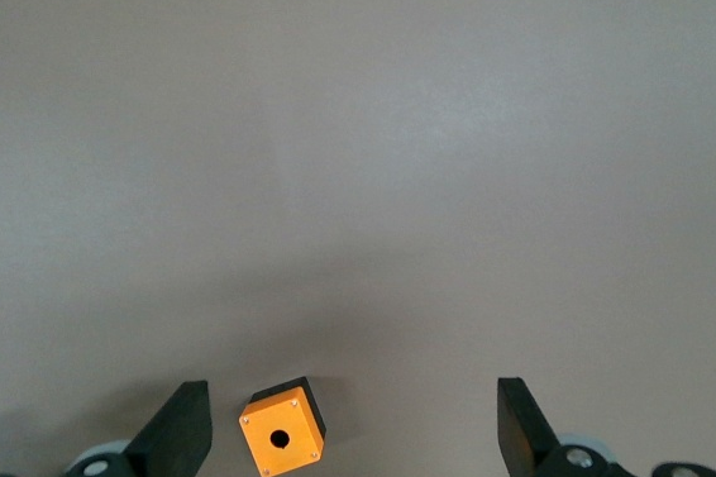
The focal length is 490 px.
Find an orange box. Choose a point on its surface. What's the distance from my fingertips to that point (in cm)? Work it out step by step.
Where the fingertips would meet: at (354, 386), depth ≈ 16.4 cm
Orange box: at (282, 427), depth ≈ 54.8 cm
Ahead = object depth - fingertip depth = 54.8 - 16.4 = 38.4 cm
Right of the fingertips ≈ -10.6 cm
Down from the fingertips ≈ 18.6 cm
Straight-line distance = √(ahead² + right² + down²) = √(38.4² + (-10.6)² + 18.6²) = 44.0 cm
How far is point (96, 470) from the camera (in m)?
0.103
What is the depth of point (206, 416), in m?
0.153
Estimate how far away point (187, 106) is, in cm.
58.2
